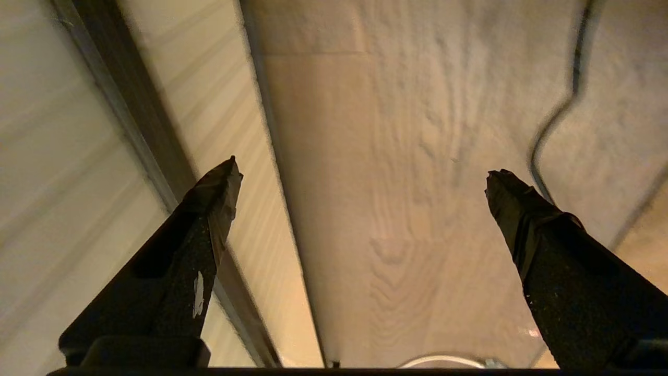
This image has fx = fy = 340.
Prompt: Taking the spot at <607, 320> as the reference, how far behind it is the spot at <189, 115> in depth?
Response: Roughly 12.3 cm.

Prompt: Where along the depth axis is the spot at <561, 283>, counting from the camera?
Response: Roughly 8.3 cm.

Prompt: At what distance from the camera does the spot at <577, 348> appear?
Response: Roughly 7.7 cm.

